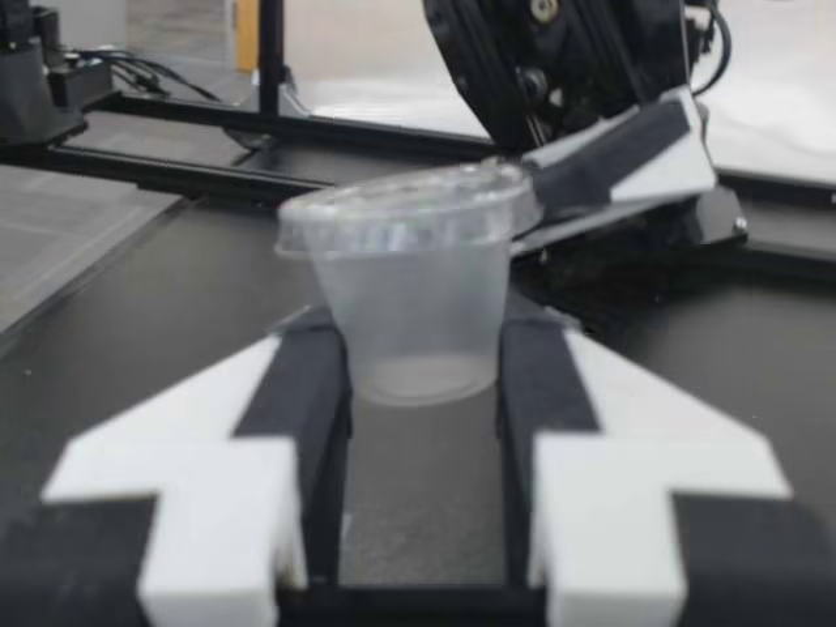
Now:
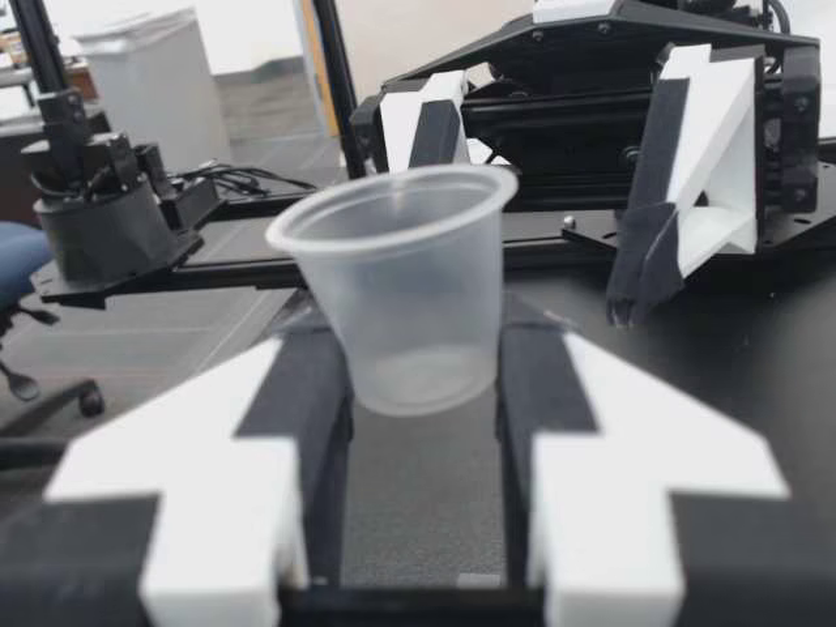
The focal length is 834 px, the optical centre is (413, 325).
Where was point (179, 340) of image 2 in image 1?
[34, 241]
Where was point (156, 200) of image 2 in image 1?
[44, 70]
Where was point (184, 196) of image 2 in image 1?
[76, 74]
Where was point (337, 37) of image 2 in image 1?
out of view
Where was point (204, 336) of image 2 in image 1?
[62, 242]
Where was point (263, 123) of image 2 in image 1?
[168, 38]
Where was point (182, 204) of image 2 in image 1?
[72, 81]
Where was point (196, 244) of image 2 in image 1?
[79, 128]
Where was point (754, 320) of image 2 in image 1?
[641, 317]
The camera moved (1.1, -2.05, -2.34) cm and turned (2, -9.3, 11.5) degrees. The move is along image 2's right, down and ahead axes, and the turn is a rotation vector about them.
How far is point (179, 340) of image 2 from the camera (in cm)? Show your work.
Match in image 1: (34, 241)
Lens distortion: small
Without the rotation = (34, 241) rotated by (-2, 9.3, -11.5) degrees = (181, 334)
Disparity in y = 334 - 340 = -6 px, too small to triangulate
Depth by eye ≈ 252.8 cm
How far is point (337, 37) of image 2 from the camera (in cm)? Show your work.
Match in image 1: out of view, so can't triangulate
Depth by eye ≈ 77.0 cm
